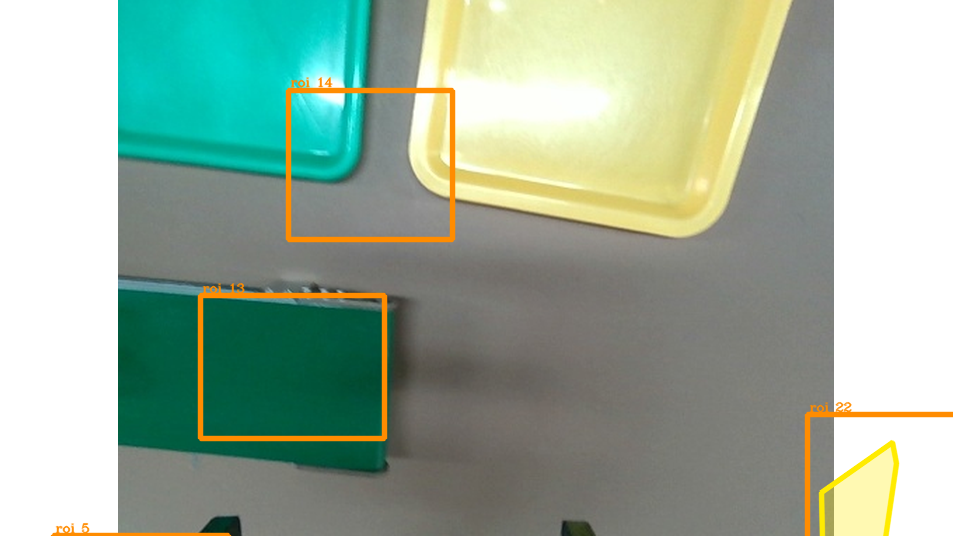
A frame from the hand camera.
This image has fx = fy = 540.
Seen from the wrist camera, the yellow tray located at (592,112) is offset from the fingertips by 140 millimeters right.
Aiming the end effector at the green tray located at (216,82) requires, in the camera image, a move up.
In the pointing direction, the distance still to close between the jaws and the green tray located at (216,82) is 331 millimeters.
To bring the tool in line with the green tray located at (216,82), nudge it left.
